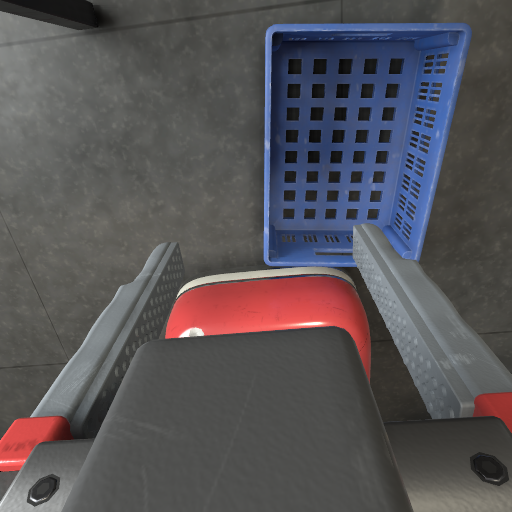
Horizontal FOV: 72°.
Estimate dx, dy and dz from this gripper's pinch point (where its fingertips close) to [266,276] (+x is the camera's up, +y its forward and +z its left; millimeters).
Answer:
(-50, 637, -19)

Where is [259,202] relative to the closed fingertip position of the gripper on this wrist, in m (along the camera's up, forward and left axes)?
(0.120, 0.645, -0.003)

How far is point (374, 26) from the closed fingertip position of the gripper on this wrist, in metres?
0.50

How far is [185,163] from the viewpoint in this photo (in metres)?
0.78

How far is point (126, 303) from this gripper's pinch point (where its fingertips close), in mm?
71

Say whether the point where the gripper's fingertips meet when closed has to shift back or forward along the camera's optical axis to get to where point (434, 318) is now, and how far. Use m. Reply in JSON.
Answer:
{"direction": "back", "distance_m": 0.072}

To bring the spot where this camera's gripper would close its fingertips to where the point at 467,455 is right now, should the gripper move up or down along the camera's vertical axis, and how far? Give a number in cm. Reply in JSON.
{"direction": "down", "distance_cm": 3.3}

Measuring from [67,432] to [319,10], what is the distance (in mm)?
764

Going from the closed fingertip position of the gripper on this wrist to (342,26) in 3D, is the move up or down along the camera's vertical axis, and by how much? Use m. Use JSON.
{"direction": "up", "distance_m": 0.329}

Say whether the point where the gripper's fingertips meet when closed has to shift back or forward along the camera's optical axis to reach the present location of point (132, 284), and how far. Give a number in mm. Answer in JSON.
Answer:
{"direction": "back", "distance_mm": 36}

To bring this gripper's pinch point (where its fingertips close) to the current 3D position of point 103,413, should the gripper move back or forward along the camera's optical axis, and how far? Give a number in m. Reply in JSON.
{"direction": "back", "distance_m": 0.082}

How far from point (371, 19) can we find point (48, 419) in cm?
78.4

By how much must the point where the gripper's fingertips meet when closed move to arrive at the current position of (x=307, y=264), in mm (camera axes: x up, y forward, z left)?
(-20, 522, -96)

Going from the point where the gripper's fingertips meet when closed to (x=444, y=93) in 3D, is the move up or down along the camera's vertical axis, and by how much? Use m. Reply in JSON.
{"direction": "up", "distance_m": 0.259}

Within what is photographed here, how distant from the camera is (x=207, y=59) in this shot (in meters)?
0.69

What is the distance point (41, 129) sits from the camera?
2.465 ft

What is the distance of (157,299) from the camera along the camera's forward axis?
0.13 meters

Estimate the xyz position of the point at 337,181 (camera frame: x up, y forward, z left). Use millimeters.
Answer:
(165, 787, -181)

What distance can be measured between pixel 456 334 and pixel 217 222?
0.77 m

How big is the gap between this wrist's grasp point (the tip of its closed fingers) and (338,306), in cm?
56.9
